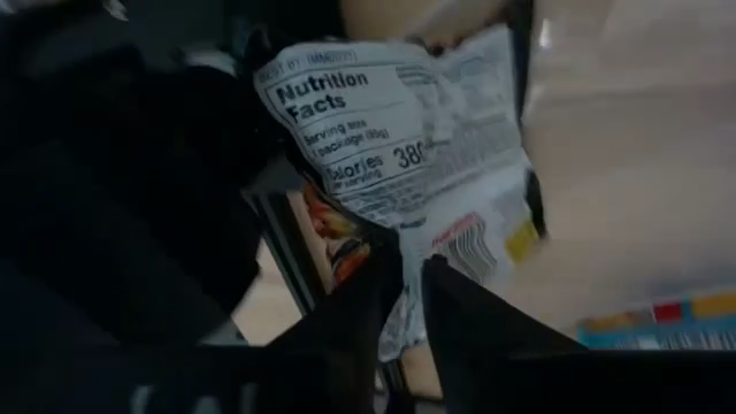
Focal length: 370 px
Which way is the white packet at pixel (401, 137) from the fingertips, left or right, and how far?

Left 1 millimeter.

How far past the fingertips, in the pointing direction, is the white packet at pixel (401, 137)?

About 12 millimeters.

